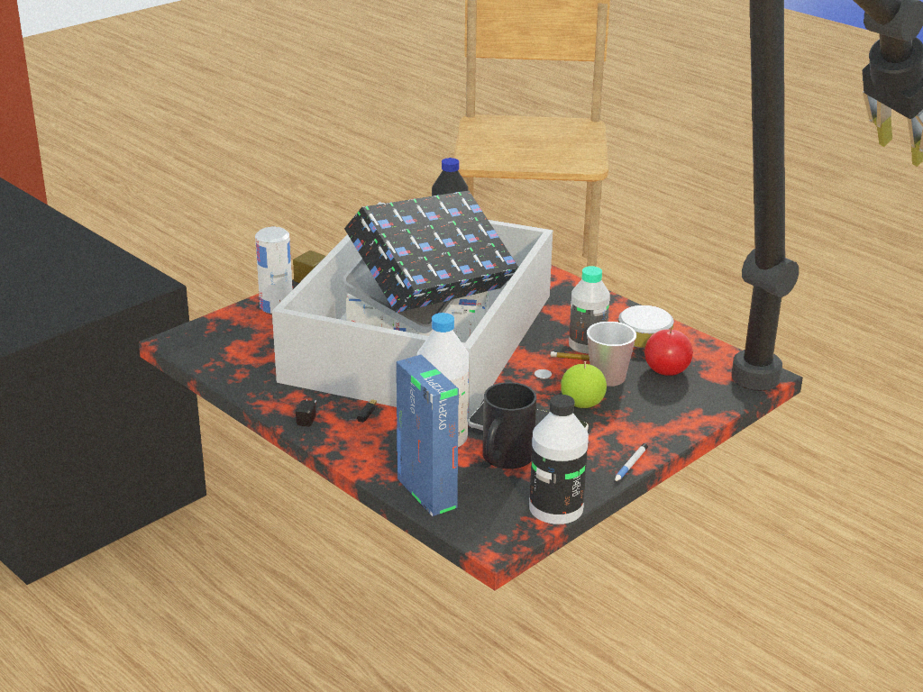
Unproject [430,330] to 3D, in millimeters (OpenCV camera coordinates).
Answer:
(-46, -23, 2088)

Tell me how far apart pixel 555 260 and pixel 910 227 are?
1237 millimetres

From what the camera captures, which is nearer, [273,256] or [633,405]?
[633,405]

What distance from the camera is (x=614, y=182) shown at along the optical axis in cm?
499.9

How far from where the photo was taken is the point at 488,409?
6.079 feet

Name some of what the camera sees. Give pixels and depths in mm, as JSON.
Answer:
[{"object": "box", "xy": [430, 250], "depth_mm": 2061}, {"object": "plug", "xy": [367, 411], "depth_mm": 1982}]

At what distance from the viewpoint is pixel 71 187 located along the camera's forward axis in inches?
192.98

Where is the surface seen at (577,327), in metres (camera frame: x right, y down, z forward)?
(0.176, -0.028, 2.134)

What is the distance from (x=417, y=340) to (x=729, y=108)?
13.096 feet

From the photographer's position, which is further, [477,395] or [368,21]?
[368,21]

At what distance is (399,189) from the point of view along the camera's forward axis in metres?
4.922

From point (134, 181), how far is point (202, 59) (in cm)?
131.8

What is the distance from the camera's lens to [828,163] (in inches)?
203.63

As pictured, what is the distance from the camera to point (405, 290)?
2.001m

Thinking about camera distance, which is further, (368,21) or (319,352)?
(368,21)

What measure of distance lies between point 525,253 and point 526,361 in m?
0.226

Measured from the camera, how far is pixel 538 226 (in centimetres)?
467.7

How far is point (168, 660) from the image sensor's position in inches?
113.16
